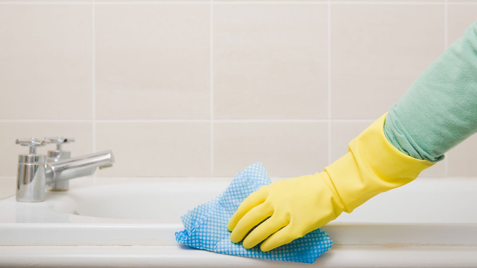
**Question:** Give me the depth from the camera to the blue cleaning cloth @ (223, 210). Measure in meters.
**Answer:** Seen from the camera, the blue cleaning cloth @ (223, 210) lies at a depth of 0.600 m.

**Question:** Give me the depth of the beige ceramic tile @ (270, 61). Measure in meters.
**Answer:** Seen from the camera, the beige ceramic tile @ (270, 61) lies at a depth of 1.016 m.

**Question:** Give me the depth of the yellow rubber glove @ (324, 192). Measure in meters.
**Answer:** Seen from the camera, the yellow rubber glove @ (324, 192) lies at a depth of 0.579 m.

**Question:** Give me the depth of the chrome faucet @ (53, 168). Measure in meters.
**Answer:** Seen from the camera, the chrome faucet @ (53, 168) lies at a depth of 0.801 m.

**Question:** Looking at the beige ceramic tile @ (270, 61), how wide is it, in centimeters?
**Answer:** The real-world width of the beige ceramic tile @ (270, 61) is close to 22.5 cm.

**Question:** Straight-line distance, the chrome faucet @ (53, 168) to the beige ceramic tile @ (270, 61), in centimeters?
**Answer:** The straight-line distance between the chrome faucet @ (53, 168) and the beige ceramic tile @ (270, 61) is 45.3 cm.

